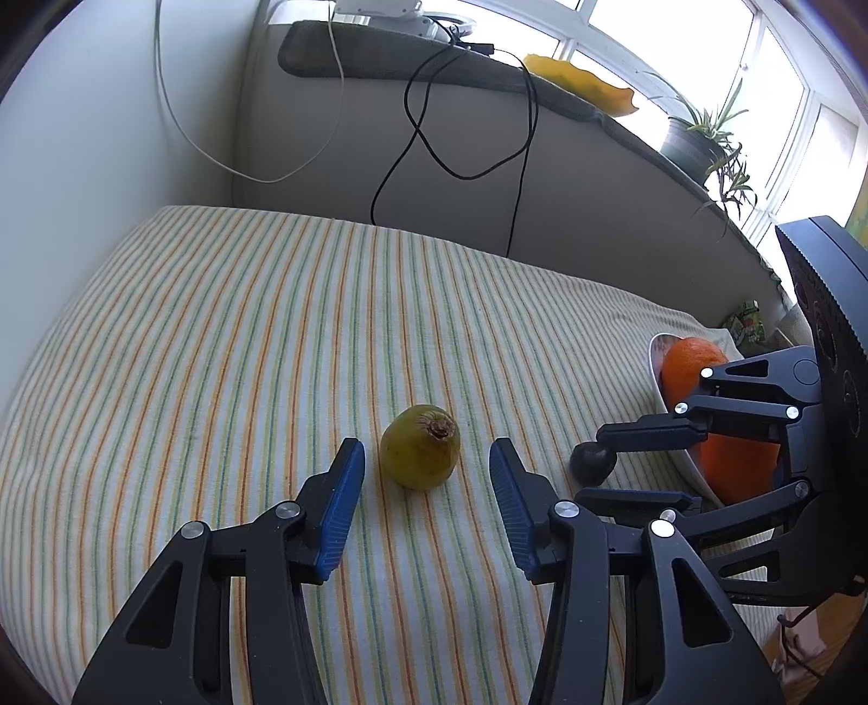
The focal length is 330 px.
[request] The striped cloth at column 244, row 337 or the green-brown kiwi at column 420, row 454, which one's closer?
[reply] the green-brown kiwi
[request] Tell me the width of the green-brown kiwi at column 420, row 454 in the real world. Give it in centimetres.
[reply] 2.9 cm
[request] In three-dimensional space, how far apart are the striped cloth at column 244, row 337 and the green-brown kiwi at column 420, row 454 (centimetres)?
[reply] 10.5 cm
